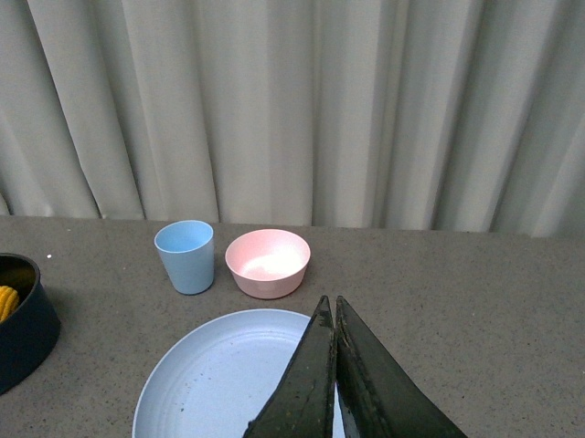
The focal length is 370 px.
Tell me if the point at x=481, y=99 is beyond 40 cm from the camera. Yes.
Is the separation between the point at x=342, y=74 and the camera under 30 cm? No.
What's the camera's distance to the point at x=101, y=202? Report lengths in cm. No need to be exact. 67 cm.
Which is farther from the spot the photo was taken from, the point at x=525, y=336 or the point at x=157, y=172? The point at x=157, y=172.
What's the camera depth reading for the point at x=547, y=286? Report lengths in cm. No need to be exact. 52 cm.
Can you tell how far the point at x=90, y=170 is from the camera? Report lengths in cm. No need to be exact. 62 cm.
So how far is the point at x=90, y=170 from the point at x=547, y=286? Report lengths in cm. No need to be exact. 75 cm.
